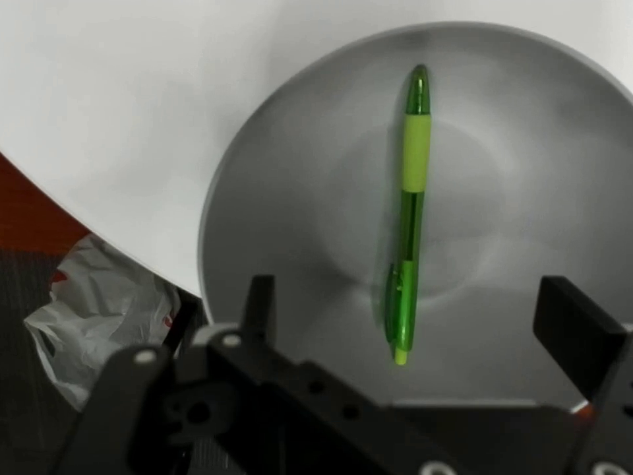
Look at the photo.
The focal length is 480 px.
Q1. How far is the white plastic bag near x=98, y=317 from point x=529, y=76, in mm? Digits only.
A1. 818

Q2. The white plastic bag near x=98, y=317 farther than the bowl near x=283, y=198 by, in mm? Digits only.
A2. 623

Q3. Estimate how far from the lens the pen near x=415, y=154 is. In mm, please. Digits only.
A3. 188

Q4. Quick one: point x=535, y=233 or point x=529, y=76, which is farther out from the camera?
A4. point x=535, y=233

Q5. Can you tell if point x=477, y=194 is more than 100 mm away from the camera?
A5. yes

Q6. how far is point x=535, y=231 from the bowl near x=283, y=198 in real life
In mm, please. Digits only.
A6. 117

Q7. how far away is point x=291, y=63 from the camera in this shot
In mm, please. Digits only.
A7. 208

Q8. How far back from the lens is point x=536, y=377, in mm? Digits only.
A8. 204

